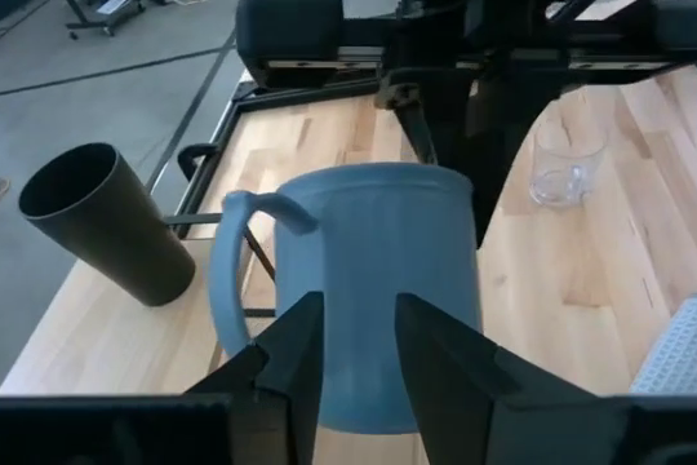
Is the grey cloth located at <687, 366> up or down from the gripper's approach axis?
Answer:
It's down.
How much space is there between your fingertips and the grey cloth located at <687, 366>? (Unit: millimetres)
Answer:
About 381mm straight-line.
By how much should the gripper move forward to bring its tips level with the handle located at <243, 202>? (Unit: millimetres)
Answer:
Around 25mm to go.
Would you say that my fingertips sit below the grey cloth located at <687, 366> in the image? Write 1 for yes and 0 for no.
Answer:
0.
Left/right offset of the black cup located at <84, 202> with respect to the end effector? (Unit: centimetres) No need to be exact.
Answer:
That's 16cm left.
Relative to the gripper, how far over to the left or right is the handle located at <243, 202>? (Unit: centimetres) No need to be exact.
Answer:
I'd say 3cm left.
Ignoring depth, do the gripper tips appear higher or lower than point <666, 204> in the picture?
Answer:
The gripper tips are lower in the picture.
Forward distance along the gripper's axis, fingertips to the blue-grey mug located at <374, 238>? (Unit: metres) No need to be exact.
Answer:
0.03m from the fingertips.
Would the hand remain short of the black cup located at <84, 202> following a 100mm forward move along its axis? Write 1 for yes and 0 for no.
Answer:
1
